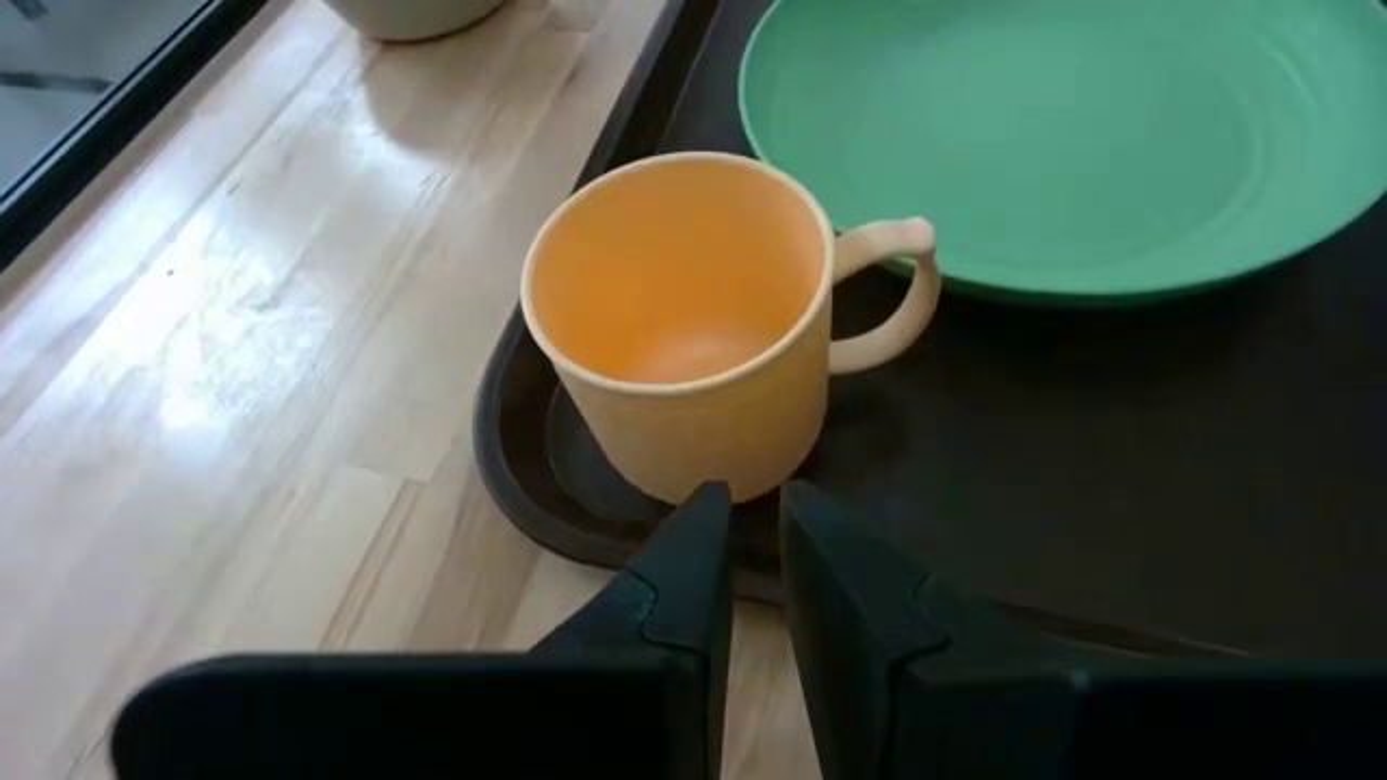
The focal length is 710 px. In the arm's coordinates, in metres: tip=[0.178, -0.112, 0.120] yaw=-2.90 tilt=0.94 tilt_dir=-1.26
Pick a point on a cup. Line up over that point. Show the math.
Cup: at (683, 326)
Going straight down, the gripper lands at: (771, 689)
Offset right in the image ≈ -0.026 m
Offset up in the image ≈ 0.119 m
Image right, in the arm's axes = (cos(yaw), sin(yaw)) = (cos(-2.90), sin(-2.90)) = (-0.971, -0.239)
Image up, in the arm's axes = (-sin(yaw), cos(yaw)) = (0.239, -0.971)
Move = offset right * image right + offset up * image up = -0.026 * (-0.971, -0.239) + 0.119 * (0.239, -0.971) = (0.054, -0.109) m
Target = tip + move = (0.178, -0.112) + (0.054, -0.109) = (0.232, -0.221) m
Length of the move = sqrt(0.054^2 + (-0.109)^2) = 0.122 m
Lined up already (within 0.02 m)? 0.122 >= 0.02, so no
